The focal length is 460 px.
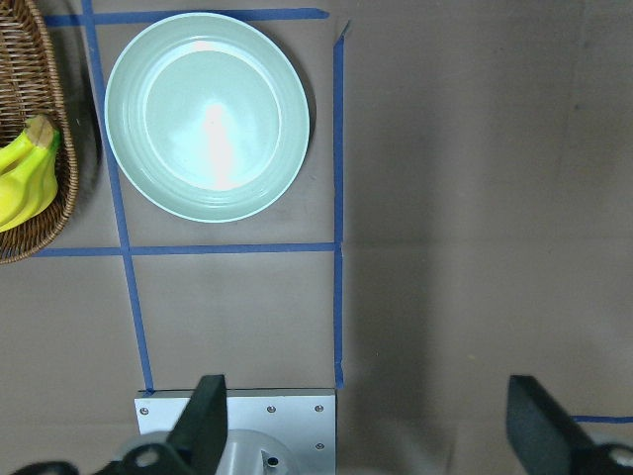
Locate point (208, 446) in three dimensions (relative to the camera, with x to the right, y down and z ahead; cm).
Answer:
(-3.1, 5.7, 12.6)

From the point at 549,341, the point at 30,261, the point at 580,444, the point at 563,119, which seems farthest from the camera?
the point at 549,341

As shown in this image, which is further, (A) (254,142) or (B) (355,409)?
(B) (355,409)

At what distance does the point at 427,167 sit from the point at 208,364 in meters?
0.349

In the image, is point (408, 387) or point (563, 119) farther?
point (408, 387)

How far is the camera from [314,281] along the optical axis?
53.0 cm

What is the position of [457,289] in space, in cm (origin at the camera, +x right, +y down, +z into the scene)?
(16.1, 5.9, 53.5)

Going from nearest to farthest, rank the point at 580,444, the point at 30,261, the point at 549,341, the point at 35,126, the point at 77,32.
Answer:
the point at 580,444 < the point at 35,126 < the point at 77,32 < the point at 30,261 < the point at 549,341

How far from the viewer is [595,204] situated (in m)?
0.506

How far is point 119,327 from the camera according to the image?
0.545 m

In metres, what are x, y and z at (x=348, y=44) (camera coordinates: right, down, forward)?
(0.029, -0.191, 0.450)

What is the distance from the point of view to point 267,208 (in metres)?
0.501

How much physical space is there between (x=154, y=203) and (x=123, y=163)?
4.9 centimetres

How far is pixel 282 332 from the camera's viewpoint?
0.551 metres

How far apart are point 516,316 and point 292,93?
1.197ft

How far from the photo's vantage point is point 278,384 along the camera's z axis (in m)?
0.574

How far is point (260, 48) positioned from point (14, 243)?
0.324 meters

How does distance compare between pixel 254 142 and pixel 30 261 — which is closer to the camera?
pixel 254 142

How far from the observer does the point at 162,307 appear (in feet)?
1.765

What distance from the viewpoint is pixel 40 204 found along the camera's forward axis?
439 millimetres

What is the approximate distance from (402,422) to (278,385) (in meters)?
0.168

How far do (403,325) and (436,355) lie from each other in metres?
0.061

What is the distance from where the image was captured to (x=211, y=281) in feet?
1.734
